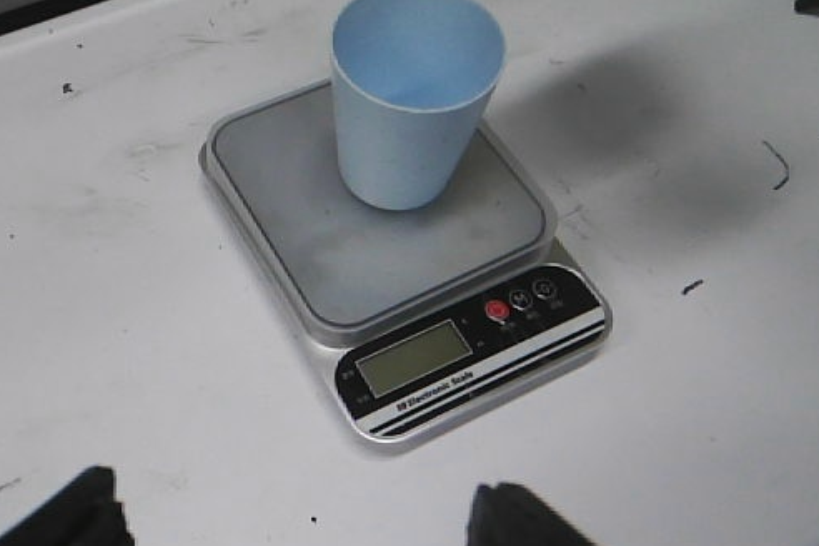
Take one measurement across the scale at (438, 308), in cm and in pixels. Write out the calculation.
True size ≈ 14.5 cm
Opposite edges: (286, 305), (524, 173)
Size in the image = √((524 − 286)² + (305 − 173)²) = 272 px
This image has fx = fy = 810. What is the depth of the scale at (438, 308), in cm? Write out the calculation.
Depth = focal length × true size / size in the image = 810 × 14.5 / 272 = 43.2 cm
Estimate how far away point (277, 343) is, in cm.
41.6
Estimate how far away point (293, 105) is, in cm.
43.9
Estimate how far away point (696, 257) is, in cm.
45.1
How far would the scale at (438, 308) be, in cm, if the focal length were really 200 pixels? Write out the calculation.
Depth = focal length × true size / size in the image = 200 × 14.5 / 272 = 10.7 cm
